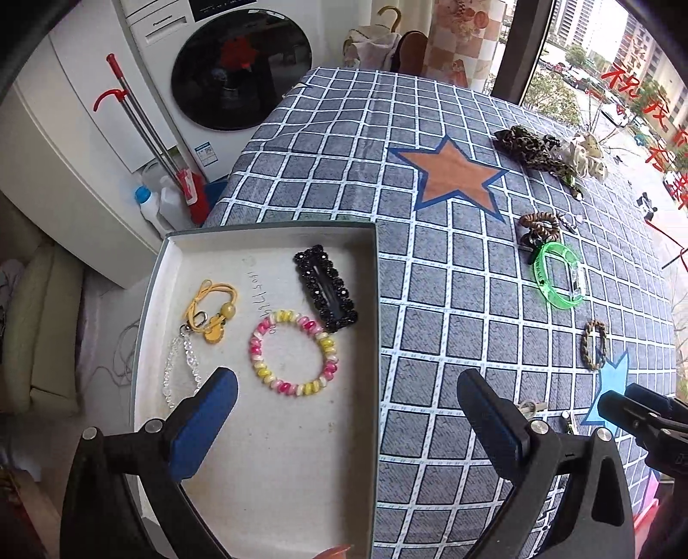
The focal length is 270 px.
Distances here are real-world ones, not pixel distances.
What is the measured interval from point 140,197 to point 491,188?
3.605 feet

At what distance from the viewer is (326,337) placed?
209 mm

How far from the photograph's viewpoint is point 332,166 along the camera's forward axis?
29.0 cm

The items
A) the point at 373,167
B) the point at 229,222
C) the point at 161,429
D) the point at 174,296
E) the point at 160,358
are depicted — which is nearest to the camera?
the point at 161,429

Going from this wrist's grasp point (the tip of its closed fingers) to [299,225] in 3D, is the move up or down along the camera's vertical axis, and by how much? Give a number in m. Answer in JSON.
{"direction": "up", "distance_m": 0.094}

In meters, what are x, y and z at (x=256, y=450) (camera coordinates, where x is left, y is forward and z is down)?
(0.074, 0.180, 0.127)

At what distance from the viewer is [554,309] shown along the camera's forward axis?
0.217 meters

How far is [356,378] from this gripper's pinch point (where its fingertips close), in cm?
7.8

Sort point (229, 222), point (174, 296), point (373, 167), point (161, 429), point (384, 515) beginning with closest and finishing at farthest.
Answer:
point (161, 429) → point (384, 515) → point (174, 296) → point (229, 222) → point (373, 167)

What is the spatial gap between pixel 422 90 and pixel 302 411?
1.775 feet

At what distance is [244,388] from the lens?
0.652ft

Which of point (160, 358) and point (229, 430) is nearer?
point (229, 430)

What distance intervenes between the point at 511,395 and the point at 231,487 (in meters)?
0.257

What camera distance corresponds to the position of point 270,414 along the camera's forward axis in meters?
0.191

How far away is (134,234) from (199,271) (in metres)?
0.781

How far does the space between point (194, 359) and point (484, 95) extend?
661 millimetres

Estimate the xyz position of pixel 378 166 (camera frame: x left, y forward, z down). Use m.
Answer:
(-0.037, 0.288, -0.151)

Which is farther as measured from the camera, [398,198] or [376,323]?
[398,198]

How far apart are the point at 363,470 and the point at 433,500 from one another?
0.069m

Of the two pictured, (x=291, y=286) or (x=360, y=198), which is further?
(x=360, y=198)

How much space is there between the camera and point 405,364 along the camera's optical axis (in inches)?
8.15

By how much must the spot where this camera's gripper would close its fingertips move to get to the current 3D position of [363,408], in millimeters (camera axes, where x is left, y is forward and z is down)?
(-13, 62, 54)

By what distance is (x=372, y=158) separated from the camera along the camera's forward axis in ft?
0.961

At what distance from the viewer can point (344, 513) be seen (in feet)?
0.524

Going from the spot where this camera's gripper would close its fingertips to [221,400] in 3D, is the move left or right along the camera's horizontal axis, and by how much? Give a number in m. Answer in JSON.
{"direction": "left", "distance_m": 0.049}

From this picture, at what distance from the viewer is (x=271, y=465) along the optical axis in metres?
0.175

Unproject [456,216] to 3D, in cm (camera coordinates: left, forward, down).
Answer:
(-11.7, 25.9, -8.2)
